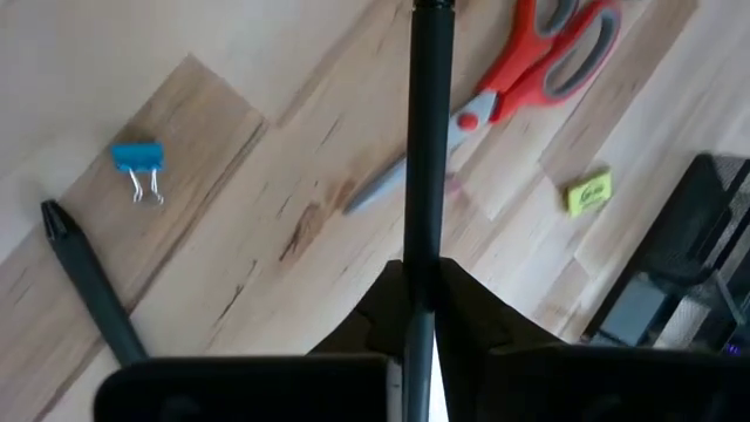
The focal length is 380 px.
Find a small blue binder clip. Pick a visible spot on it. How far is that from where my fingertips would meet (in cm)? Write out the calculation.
Where the fingertips would meet: pixel (419, 277), depth ≈ 10.9 cm
Small blue binder clip: pixel (138, 157), depth ≈ 13.7 cm
Ahead = object depth − fingertip depth = 13.7 − 10.9 = 2.8 cm
Right of the fingertips ≈ -9.9 cm
Down from the fingertips ≈ -3.8 cm
Distance = √(ahead² + right² + down²) = √(2.8² + (-9.9)² + (-3.8)²) = 11.0 cm
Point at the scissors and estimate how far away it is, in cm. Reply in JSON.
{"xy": [513, 87], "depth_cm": 20.7}
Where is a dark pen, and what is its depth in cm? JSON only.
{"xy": [76, 257], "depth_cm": 13.6}
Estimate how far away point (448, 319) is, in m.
0.076
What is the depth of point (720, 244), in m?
0.330
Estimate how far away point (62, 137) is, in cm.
12.9
